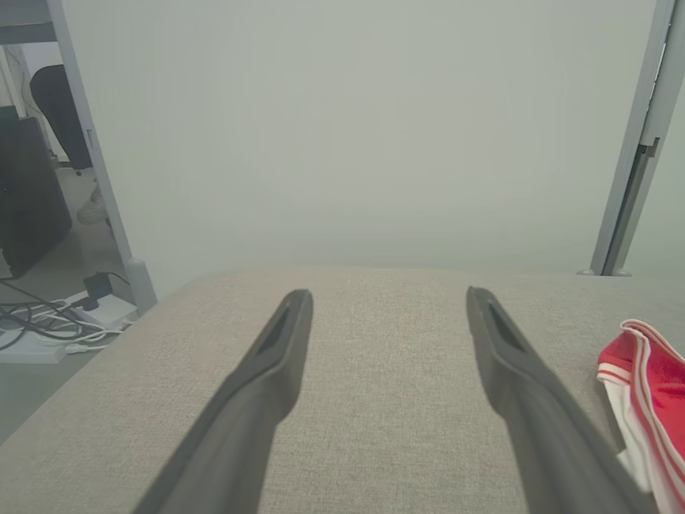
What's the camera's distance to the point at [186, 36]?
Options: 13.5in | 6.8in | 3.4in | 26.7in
26.7in
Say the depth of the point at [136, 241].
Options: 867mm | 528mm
867mm
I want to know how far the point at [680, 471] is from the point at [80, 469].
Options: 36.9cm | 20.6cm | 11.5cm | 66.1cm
36.9cm
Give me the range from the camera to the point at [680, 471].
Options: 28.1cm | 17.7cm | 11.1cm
17.7cm
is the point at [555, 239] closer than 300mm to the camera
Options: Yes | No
No
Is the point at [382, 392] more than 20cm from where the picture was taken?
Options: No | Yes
Yes
